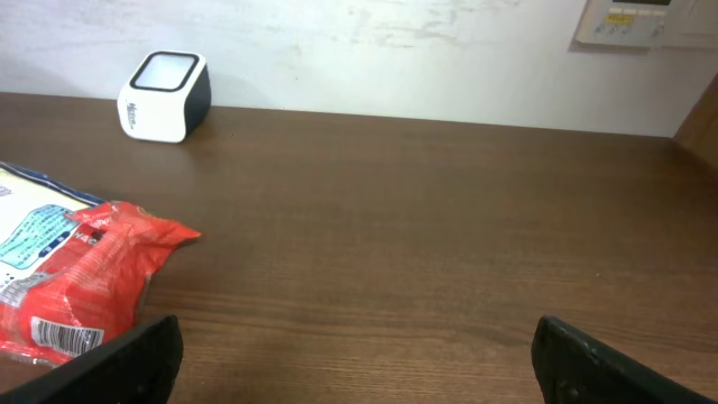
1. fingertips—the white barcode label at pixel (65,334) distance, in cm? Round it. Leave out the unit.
23
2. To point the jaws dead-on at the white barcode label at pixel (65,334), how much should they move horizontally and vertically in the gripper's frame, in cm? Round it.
left by 18, down by 10
